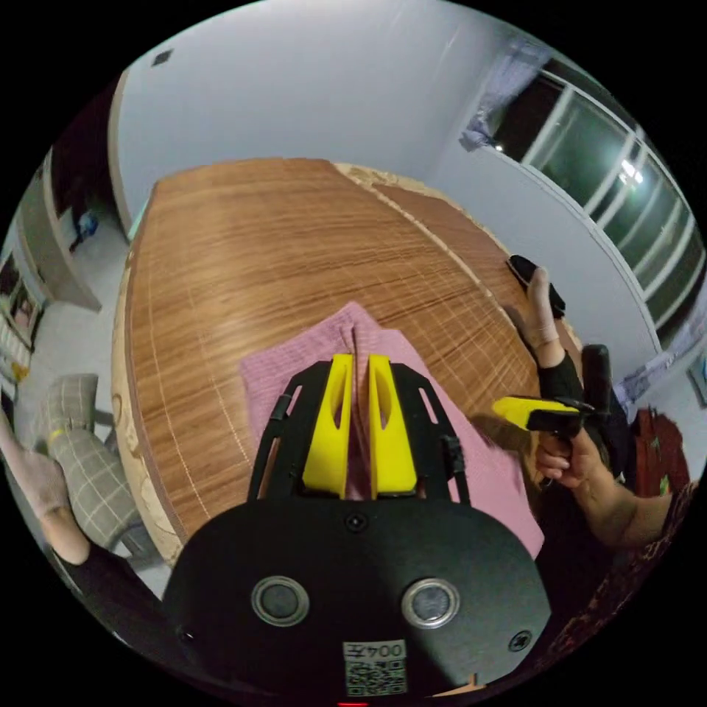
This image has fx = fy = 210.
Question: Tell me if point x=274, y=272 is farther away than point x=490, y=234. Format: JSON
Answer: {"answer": false}

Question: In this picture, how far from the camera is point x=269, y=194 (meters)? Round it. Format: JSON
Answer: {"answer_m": 0.47}

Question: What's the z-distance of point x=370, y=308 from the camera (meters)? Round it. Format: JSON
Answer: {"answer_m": 0.36}

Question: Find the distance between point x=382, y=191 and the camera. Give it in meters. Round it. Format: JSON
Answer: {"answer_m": 0.75}

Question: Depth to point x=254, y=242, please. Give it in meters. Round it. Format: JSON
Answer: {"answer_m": 0.36}

